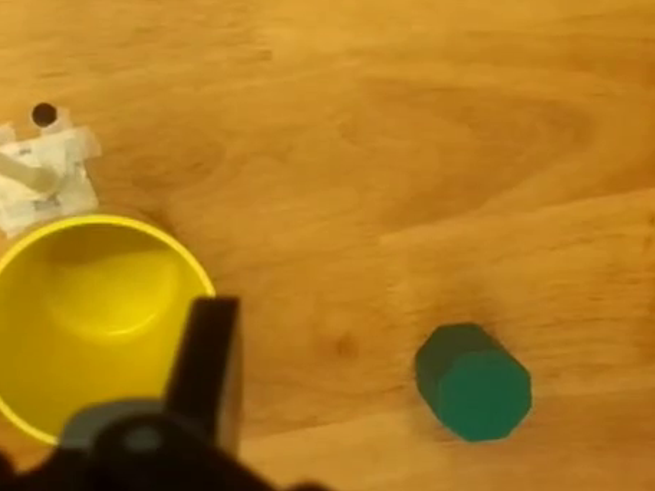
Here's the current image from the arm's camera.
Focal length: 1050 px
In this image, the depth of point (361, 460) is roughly 45 cm.
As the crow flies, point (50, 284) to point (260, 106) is 11 cm.
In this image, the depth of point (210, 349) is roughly 14 cm.
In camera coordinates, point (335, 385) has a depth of 44 cm.
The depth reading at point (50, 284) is 40 cm.
